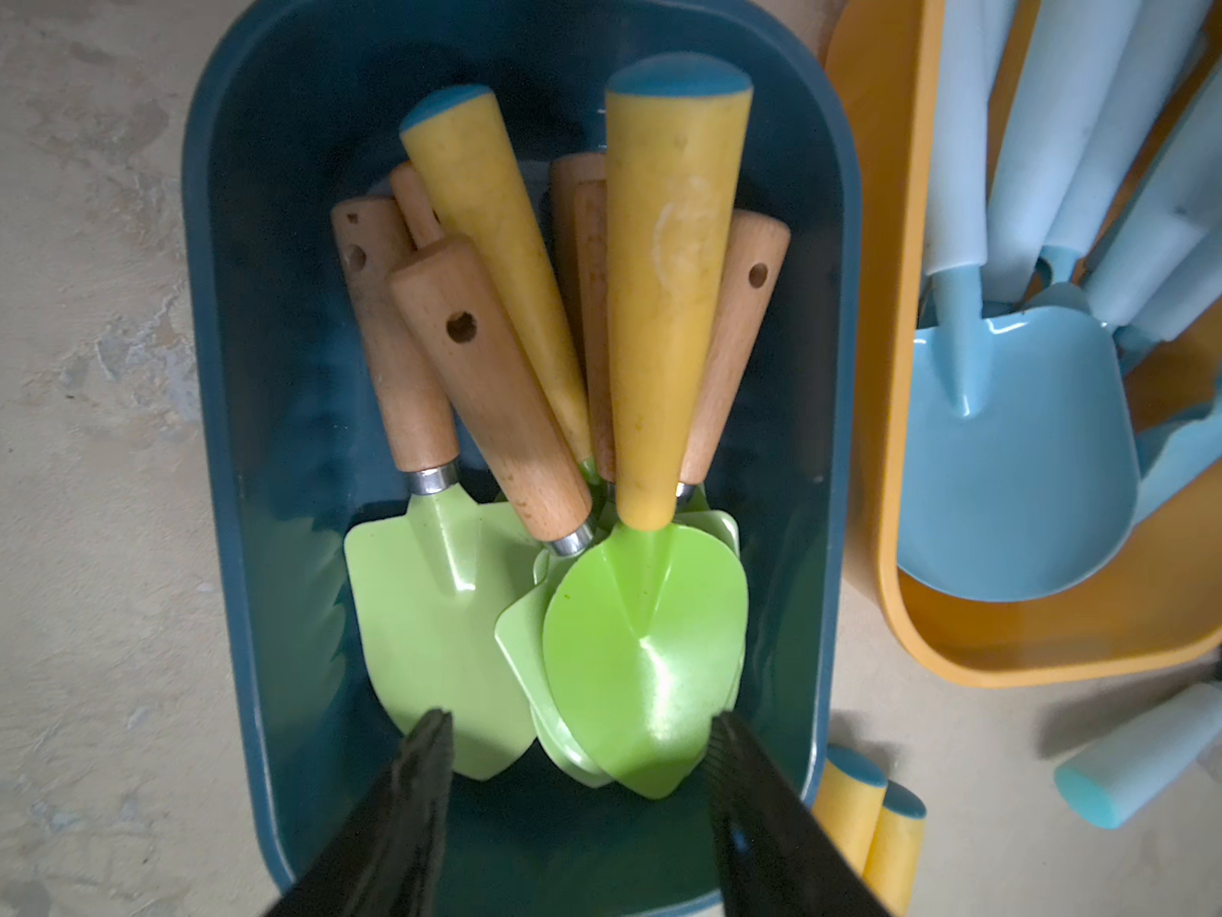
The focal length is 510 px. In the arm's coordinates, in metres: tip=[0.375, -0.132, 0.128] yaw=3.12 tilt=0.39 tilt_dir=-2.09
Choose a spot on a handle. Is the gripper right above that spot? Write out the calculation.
Handle: pixel (373, 243)
Where the gripper would land: (547, 588)
Offset right in the image ≈ -0.047 m
Offset up in the image ≈ 0.098 m
Image right, in the arm's axes = (cos(yaw), sin(yaw)) = (cos(3.12), sin(3.12)) = (-1.000, 0.022)
Image up, in the arm's axes = (-sin(yaw), cos(yaw)) = (-0.022, -1.000)
Move = offset right × image right + offset up × image up = -0.047 × (-1.000, 0.022) + 0.098 × (-0.022, -1.000) = (0.045, -0.099) m
Target = tip + move = (0.375, -0.132) + (0.045, -0.099) = (0.420, -0.231) m
Length of the move = √(0.045² + (-0.099)²) = 0.109 m
Lined up (within 0.02 m)? 0.109 ≥ 0.02, so no
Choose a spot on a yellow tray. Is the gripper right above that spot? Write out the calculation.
Yellow tray: pixel (1193, 575)
Where the gripper would land: (547, 588)
Offset right in the image ≈ 0.237 m
Offset up in the image ≈ -0.008 m, after correcting for the viewing angle (in raw pixels, the point is above the landing spot)
Image right, in the arm's axes = (cos(yaw), sin(yaw)) = (cos(3.12), sin(3.12)) = (-1.000, 0.022)
Image up, in the arm's axes = (-sin(yaw), cos(yaw)) = (-0.022, -1.000)
Move = offset right × image right + offset up × image up = 0.237 × (-1.000, 0.022) + (-0.008) × (-0.022, -1.000) = (-0.237, 0.013) m
Target = tip + move = (0.375, -0.132) + (-0.237, 0.013) = (0.138, -0.119) m
Length of the move = √((-0.237)² + 0.013²) = 0.237 m
Lined up (within 0.02 m)? 0.237 ≥ 0.02, so no
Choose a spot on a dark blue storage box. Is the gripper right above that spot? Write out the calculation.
Dark blue storage box: pixel (317, 74)
Where the gripper would land: (547, 588)
Offset right in the image ≈ -0.055 m
Offset up in the image ≈ 0.132 m
Image right, in the arm's axes = (cos(yaw), sin(yaw)) = (cos(3.12), sin(3.12)) = (-1.000, 0.022)
Image up, in the arm's axes = (-sin(yaw), cos(yaw)) = (-0.022, -1.000)
Move = offset right × image right + offset up × image up = -0.055 × (-1.000, 0.022) + 0.132 × (-0.022, -1.000) = (0.052, -0.133) m
Target = tip + move = (0.375, -0.132) + (0.052, -0.133) = (0.427, -0.265) m
Length of the move = √(0.052² + (-0.133)²) = 0.143 m
Lined up (within 0.02 m)? 0.143 ≥ 0.02, so no
